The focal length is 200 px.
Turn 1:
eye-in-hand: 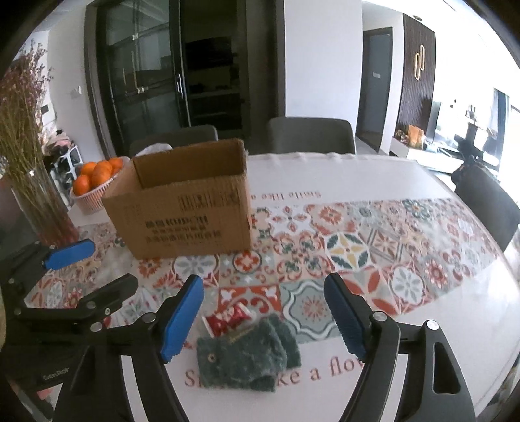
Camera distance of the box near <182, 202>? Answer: 25.7 cm.
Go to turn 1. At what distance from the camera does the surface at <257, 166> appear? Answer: 59.6 cm.
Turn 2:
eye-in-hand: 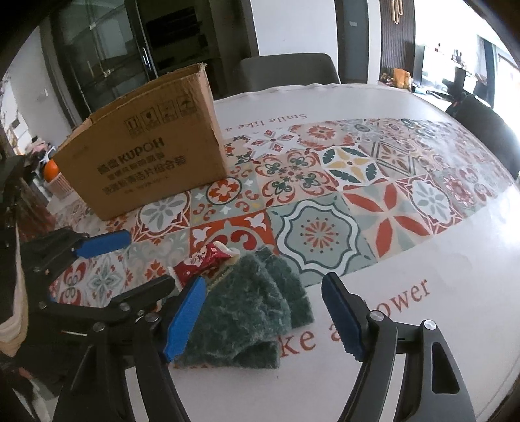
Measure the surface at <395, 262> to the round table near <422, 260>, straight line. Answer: 3.9 cm.
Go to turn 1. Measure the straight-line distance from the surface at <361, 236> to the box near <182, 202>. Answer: 33.2 cm.
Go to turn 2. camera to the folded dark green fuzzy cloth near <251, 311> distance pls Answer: 13.2 cm.
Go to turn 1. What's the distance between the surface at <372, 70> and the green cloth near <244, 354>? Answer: 369.6 cm.
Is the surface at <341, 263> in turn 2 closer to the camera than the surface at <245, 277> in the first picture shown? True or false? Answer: True.
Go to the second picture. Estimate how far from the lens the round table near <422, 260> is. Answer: 16.3 cm.
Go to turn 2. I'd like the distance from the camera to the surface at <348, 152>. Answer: 28.1 cm.
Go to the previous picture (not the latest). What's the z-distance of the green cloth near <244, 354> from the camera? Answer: 19.4 cm.
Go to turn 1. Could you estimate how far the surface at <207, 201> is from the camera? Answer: 26.2 cm.
